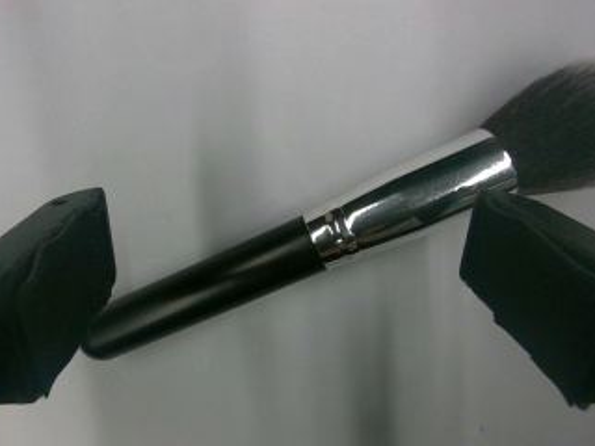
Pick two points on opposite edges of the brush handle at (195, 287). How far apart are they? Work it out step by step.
True span ≈ 1.6 cm
Edges: (186, 267), (208, 317)
Span in pixels = √((208 − 186)² + (317 − 267)²) = 55 px
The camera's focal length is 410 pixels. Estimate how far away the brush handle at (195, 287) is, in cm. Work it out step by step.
Distance = focal length × true span ÷ span in pixels = 410 × 1.6 ÷ 55 = 11.9 cm
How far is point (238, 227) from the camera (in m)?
0.127
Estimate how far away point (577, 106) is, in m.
0.092
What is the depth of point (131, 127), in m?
0.126
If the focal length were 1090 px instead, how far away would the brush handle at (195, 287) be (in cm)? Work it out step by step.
Distance = focal length × true span ÷ span in pixels = 1090 × 1.6 ÷ 55 = 31.7 cm
